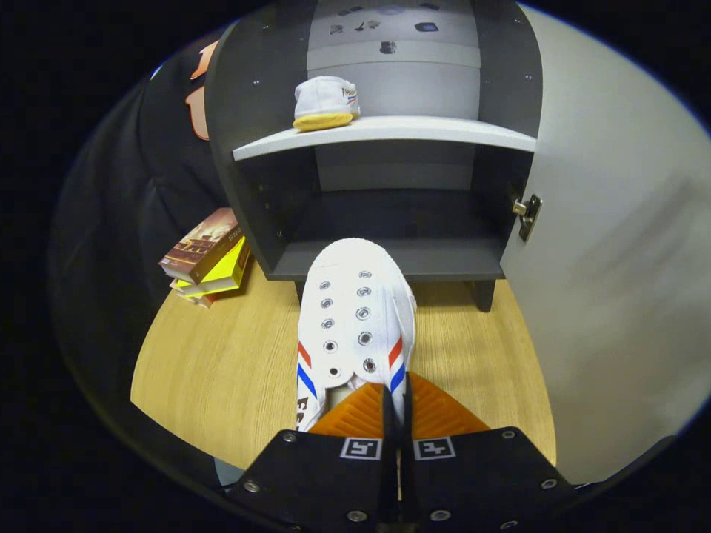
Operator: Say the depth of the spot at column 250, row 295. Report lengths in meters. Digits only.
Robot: 0.477
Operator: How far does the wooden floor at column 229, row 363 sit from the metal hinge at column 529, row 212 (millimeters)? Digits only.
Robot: 513
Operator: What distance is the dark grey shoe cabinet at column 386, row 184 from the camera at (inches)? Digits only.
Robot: 20.0
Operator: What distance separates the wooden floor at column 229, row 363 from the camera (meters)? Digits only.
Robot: 0.360
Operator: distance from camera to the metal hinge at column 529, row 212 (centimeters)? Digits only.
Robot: 20.6
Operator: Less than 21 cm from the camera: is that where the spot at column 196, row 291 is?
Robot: No
